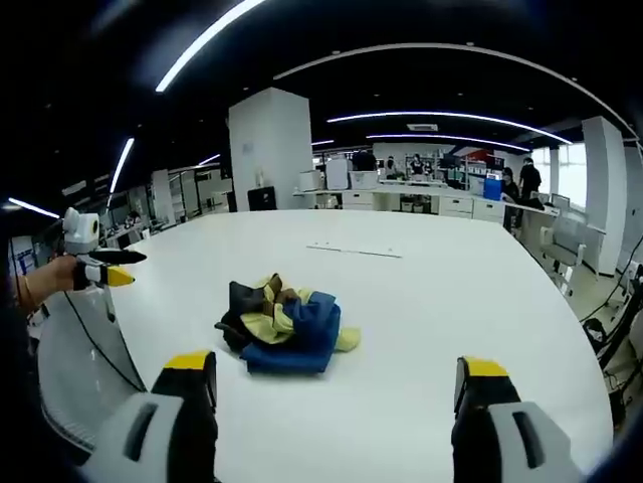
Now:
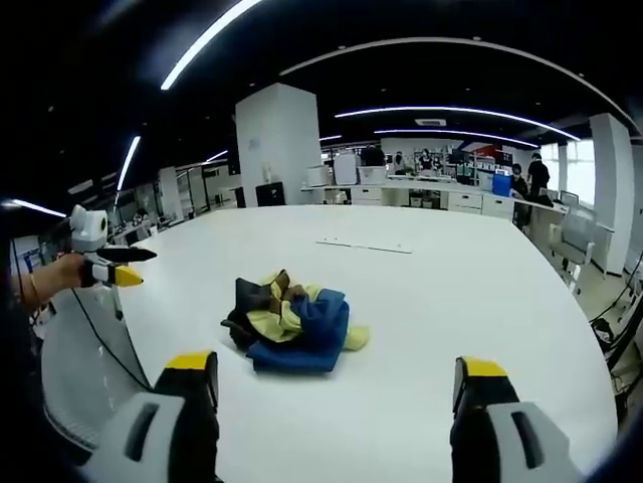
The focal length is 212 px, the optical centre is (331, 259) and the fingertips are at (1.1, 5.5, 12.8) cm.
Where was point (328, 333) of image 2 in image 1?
[320, 335]
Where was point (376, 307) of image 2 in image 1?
[368, 309]
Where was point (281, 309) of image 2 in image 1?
[274, 311]
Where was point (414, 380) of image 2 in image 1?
[406, 381]
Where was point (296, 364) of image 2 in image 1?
[289, 365]
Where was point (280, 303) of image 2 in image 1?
[273, 306]
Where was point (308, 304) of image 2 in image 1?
[300, 306]
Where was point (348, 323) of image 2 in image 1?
[339, 325]
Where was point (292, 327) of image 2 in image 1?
[285, 329]
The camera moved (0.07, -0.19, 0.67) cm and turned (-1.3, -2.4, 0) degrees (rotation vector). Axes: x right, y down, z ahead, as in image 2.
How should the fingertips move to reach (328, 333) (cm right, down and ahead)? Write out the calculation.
Same point in image 1: (320, 335)
Lens distortion: small
Without the rotation = (320, 335) rotated by (1.3, 2.4, 0) degrees = (329, 330)
Shift in y = 330 - 333 = -3 px, too small to triangulate
Estimated depth: about 25.0 cm
Right of the camera: about -0.5 cm
Down from the camera: about 9.1 cm
From the fingertips = (right, down, depth) - fingertips = (-0.5, 9.1, 25.0) - (1.1, 5.5, 12.8) = (-1.6, 3.6, 12.2) cm
If I closed now, would that point be between the fingertips? no
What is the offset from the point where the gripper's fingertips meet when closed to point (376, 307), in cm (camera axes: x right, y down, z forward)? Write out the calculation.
Same point in image 1: (368, 309)
Lens distortion: small
Without the rotation = (368, 309) rotated by (1.3, 2.4, 0) degrees = (377, 304)
Shift in y = 304 - 307 = -3 px, too small to triangulate
Estimated depth: about 33.8 cm
Right of the camera: about 7.3 cm
Down from the camera: about 7.8 cm
From the fingertips = (right, down, depth) - fingertips = (7.3, 7.8, 33.8) - (1.1, 5.5, 12.8) = (6.2, 2.3, 21.0) cm
If I closed now, would that point be between the fingertips? no
